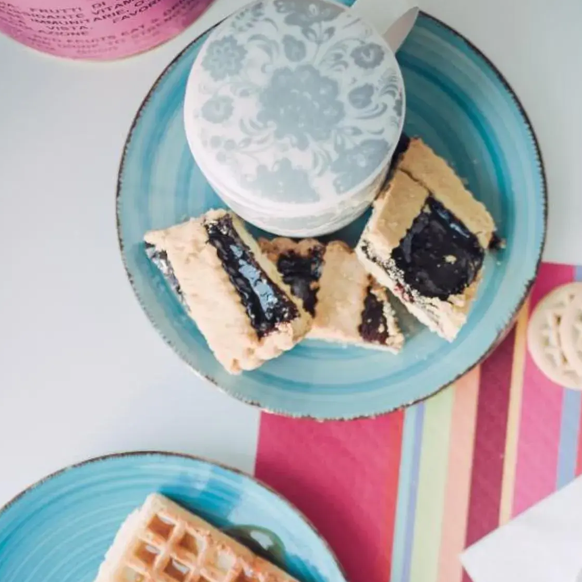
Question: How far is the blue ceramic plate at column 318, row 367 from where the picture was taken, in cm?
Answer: It's 75.2 centimetres away.

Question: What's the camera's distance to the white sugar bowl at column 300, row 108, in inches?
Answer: Roughly 25.7 inches.

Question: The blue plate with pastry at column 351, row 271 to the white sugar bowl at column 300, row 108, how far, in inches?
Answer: Just about 4.1 inches.

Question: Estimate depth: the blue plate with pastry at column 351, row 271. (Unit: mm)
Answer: That's 737 millimetres.

